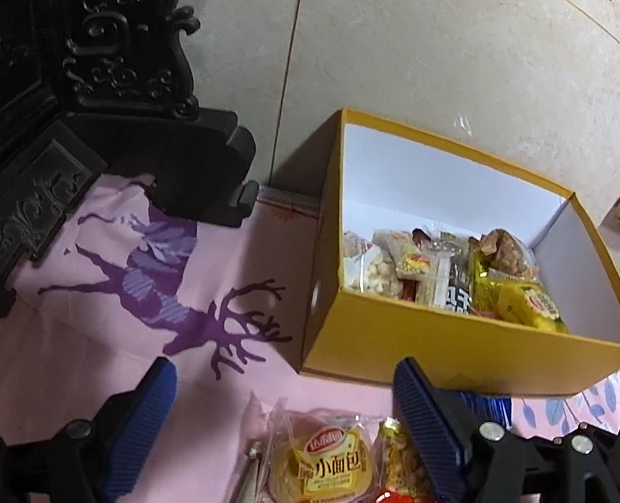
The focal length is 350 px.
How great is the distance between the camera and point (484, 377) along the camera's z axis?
236 mm

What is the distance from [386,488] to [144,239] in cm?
30.4

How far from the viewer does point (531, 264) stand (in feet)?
1.018

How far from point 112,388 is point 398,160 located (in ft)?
1.151

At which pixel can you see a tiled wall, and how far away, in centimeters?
[453,36], 25.7 centimeters

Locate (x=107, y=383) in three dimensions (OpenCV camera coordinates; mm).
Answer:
(-154, 100, 217)

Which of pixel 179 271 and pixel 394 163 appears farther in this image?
pixel 394 163

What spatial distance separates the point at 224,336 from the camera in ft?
0.878

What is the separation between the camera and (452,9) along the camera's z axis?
237mm

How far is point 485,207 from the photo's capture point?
1.274 feet

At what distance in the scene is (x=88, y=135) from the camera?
27.1 centimetres

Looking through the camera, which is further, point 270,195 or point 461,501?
point 270,195

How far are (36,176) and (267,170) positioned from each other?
25.5 cm

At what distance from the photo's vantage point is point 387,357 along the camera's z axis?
22.0 cm

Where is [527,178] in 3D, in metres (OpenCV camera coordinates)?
(0.260, -0.089, 0.348)

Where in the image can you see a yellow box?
(470, 339)

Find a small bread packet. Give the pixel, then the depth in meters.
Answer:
[323,466], 0.175 meters

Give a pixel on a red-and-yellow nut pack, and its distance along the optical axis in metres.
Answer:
[399,474], 0.200 metres

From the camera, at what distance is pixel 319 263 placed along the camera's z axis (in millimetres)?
276

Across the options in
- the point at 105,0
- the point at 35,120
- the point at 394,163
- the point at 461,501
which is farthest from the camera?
the point at 394,163

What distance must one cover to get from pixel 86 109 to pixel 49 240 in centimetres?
13.0
